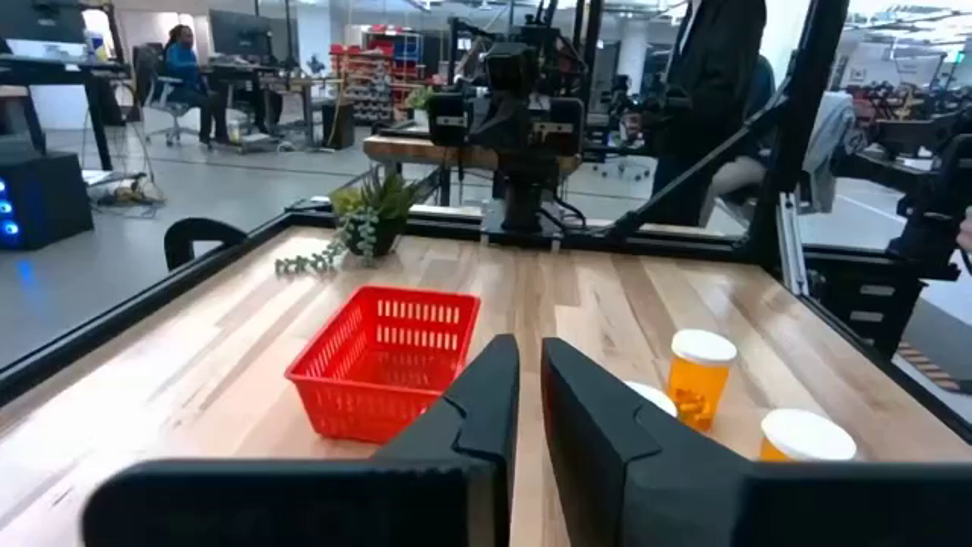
Say whether the basket @ x=380, y=363 is left of the gripper. Write 1 for yes and 0 for no.
1
Measured only along the gripper's pointing direction, how far away from the fingertips is the basket @ x=380, y=363?
28.2 cm.
